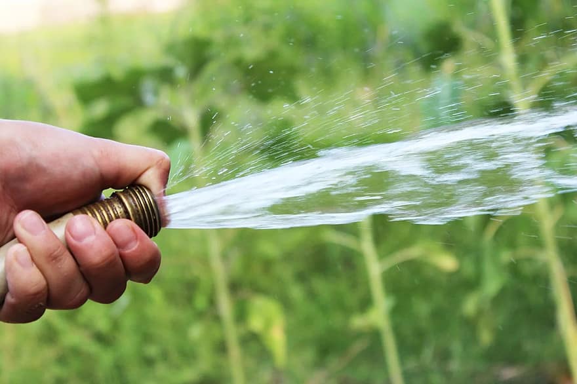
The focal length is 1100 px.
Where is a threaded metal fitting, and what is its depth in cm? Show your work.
Location: (127, 209)
Edge pixels: (72, 211), (159, 211)
Size in pixels = 159 - 72 = 87 px
Actual size ~ 4.2 cm
Depth = focal length * actual size / size in pixels = 1100 * 4.2 / 87 = 53.1 cm
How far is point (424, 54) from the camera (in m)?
0.754
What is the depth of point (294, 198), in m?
0.556
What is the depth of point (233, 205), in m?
0.545
